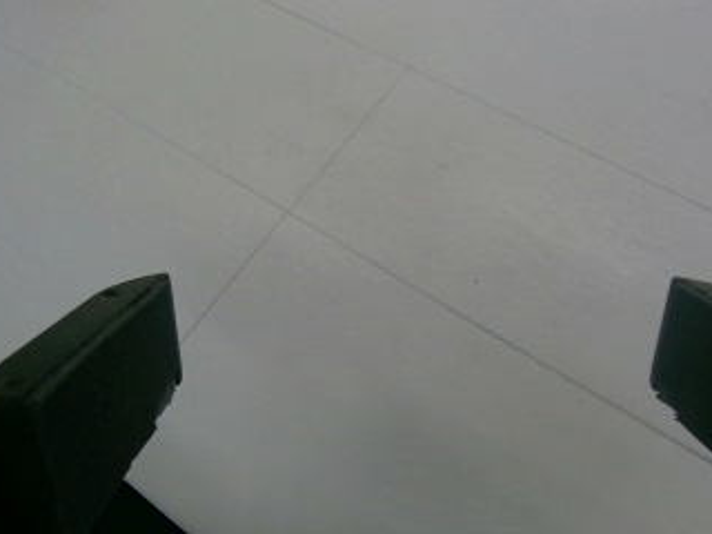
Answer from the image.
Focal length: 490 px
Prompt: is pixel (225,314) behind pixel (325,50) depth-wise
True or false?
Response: false

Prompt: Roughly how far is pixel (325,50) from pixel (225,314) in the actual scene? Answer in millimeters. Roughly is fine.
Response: 137 mm

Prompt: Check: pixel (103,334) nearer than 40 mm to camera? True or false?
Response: false

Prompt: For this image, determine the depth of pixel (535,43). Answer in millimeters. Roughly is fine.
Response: 229 mm

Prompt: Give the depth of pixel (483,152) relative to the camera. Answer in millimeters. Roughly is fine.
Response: 206 mm

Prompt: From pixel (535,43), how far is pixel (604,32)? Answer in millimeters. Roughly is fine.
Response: 35 mm

